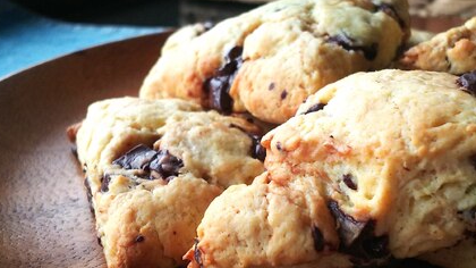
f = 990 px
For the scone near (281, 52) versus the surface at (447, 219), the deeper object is the scone near (281, 52).
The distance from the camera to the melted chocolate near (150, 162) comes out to 27.3 centimetres.
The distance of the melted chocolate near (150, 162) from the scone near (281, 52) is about 5.4 centimetres.
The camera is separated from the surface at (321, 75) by 28.4 centimetres.
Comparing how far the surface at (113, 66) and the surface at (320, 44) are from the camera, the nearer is the surface at (320, 44).
